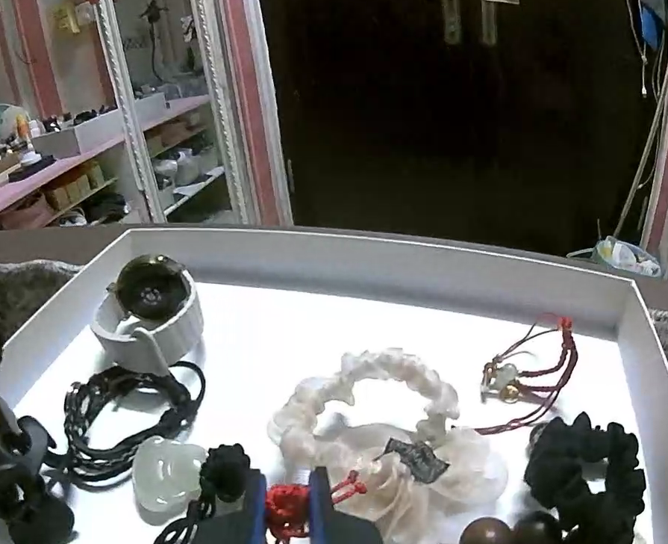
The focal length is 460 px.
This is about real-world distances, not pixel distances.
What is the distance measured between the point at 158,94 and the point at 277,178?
589 millimetres

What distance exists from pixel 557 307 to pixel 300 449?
0.564 ft

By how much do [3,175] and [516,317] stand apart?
151.5 cm

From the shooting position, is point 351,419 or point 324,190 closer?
point 351,419

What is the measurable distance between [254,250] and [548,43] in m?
1.504

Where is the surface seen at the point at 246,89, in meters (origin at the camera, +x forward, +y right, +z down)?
(1.490, -0.281, -0.642)

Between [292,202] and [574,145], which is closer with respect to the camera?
[574,145]

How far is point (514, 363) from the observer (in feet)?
0.718

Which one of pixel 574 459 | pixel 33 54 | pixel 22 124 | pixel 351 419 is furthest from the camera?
pixel 33 54

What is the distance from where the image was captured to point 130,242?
11.83 inches

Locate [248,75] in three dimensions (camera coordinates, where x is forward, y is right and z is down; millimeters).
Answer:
(1488, -274, -695)

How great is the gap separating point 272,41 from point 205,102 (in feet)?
1.971

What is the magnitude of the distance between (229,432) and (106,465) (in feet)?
0.189

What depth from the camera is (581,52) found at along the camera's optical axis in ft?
4.193

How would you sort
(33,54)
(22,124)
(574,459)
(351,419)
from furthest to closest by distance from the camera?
(33,54) > (22,124) > (351,419) > (574,459)

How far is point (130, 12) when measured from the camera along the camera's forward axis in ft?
4.723

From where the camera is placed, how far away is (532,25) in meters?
1.289

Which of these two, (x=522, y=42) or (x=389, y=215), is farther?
(x=389, y=215)

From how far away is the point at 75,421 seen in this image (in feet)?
0.590

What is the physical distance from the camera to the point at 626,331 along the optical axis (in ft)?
0.719

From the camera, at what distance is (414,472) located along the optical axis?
147 mm

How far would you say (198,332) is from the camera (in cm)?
21.9

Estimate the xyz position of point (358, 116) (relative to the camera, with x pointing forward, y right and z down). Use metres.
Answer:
(1.643, 0.099, -0.581)
